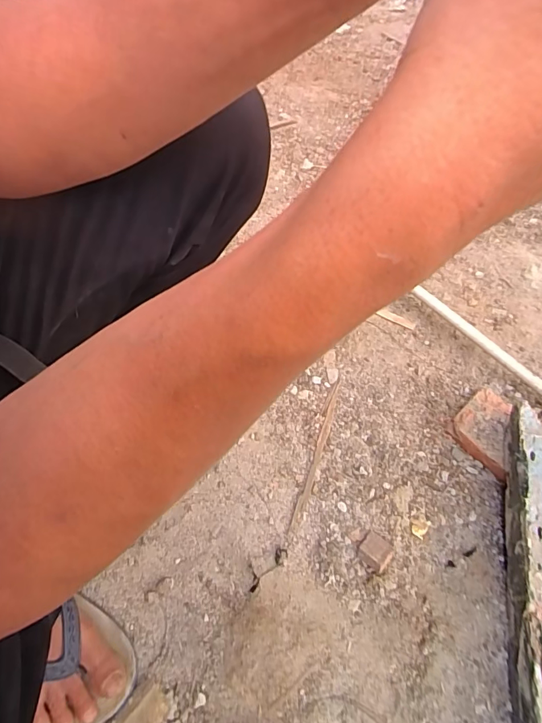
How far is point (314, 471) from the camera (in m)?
0.561
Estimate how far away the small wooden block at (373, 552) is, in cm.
49.0
